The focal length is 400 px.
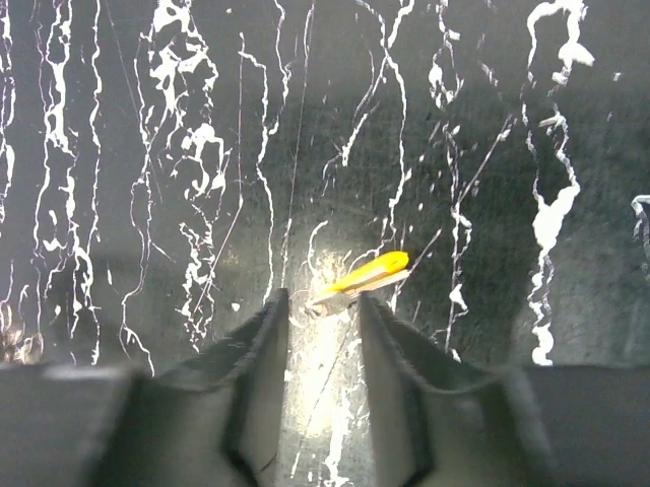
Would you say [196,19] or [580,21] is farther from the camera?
[196,19]

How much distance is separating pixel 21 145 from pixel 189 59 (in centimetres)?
16.3

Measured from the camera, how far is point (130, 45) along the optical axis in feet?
0.84

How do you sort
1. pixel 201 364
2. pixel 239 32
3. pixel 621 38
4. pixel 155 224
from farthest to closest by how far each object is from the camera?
pixel 155 224, pixel 239 32, pixel 621 38, pixel 201 364

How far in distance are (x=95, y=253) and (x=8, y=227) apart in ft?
0.32

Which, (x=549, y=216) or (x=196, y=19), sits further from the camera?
(x=196, y=19)

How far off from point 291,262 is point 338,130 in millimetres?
74

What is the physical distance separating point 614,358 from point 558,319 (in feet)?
0.09

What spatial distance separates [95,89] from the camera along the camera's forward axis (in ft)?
0.88

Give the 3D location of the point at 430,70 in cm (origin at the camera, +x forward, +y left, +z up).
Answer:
(18.8, -4.8, 8.4)

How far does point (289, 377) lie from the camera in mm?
220

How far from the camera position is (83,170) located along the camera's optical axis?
0.27 m

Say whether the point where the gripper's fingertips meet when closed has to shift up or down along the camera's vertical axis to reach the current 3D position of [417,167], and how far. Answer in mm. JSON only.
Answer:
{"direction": "up", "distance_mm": 58}

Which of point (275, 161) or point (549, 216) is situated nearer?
point (549, 216)

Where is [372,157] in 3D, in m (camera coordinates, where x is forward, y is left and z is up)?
(0.200, -0.022, 0.045)

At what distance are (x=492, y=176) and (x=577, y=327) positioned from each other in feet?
0.25

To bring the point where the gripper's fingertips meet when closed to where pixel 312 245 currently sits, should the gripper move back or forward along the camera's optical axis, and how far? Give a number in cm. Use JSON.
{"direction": "forward", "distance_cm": 6.4}

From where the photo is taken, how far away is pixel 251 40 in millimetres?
222

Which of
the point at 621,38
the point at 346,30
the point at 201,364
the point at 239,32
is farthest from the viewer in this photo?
the point at 239,32

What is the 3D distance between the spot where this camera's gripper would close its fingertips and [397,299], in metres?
0.06

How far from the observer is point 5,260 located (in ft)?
1.01

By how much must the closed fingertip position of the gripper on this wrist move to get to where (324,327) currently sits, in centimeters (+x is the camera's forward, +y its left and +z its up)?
(6.3, 0.1, -2.3)

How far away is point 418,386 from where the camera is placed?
65 mm

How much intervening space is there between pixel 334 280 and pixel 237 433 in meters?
0.14

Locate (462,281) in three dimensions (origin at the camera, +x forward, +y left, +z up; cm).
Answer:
(18.6, -6.3, -1.6)

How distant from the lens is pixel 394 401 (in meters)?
0.09

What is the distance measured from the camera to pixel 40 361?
29.6 centimetres
